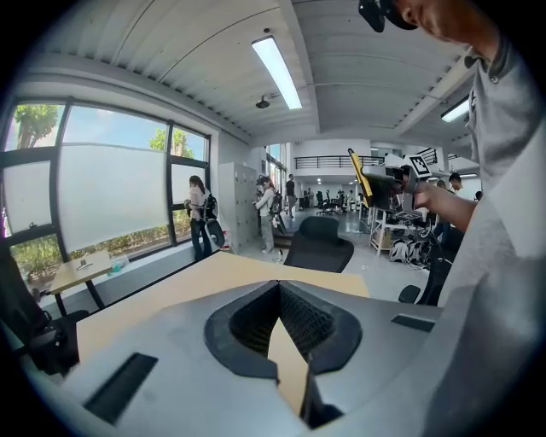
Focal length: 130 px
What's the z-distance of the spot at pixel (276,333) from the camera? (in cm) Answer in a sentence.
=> From where the picture was taken, the spot at pixel (276,333) is about 36.1 centimetres away.
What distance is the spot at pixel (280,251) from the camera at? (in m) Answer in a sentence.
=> Relative to the camera, the spot at pixel (280,251) sits at a depth of 2.627 metres.
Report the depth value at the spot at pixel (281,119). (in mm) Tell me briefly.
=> The spot at pixel (281,119) sits 2473 millimetres from the camera.
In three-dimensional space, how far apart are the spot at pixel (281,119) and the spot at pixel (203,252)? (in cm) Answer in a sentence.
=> Taking depth into account, the spot at pixel (281,119) and the spot at pixel (203,252) are 317.9 centimetres apart.
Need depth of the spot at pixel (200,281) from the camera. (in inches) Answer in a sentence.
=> In camera coordinates, the spot at pixel (200,281) has a depth of 23.8 inches.
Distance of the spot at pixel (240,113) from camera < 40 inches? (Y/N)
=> N
